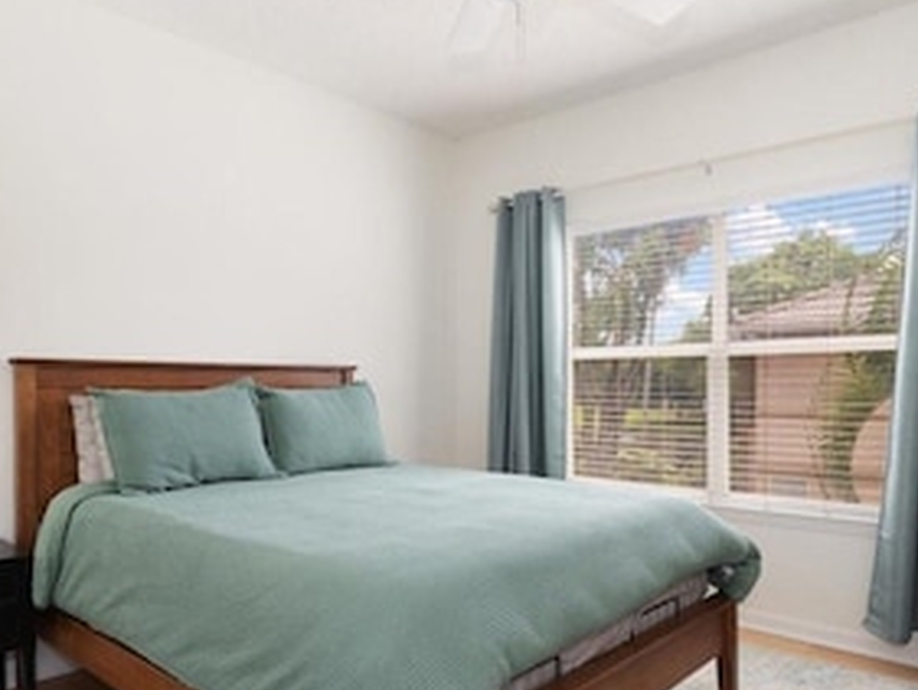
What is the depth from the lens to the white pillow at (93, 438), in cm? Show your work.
Edges: (82, 393), (95, 484)
Actual size across the view ≈ 33.5 cm
Size in the image = sqrt((95 - 82)^2 + (484 - 393)^2) = 92 px
Focal length ≈ 730 px
Depth = focal length * actual size / size in the image = 730 * 33.5 / 92 = 265.8 cm
